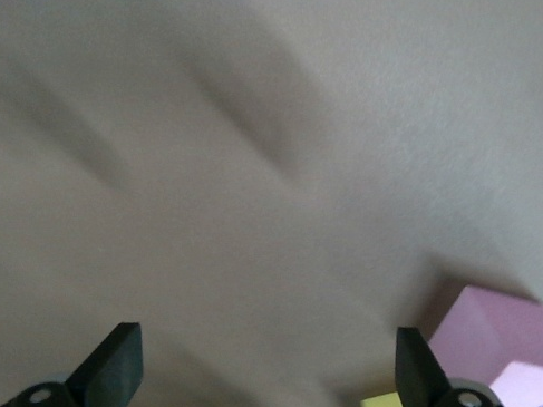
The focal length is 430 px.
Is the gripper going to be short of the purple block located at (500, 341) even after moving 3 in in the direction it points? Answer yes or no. no
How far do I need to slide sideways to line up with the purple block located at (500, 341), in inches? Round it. About 5 in right, I think.
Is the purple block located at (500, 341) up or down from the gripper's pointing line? You'd move down.
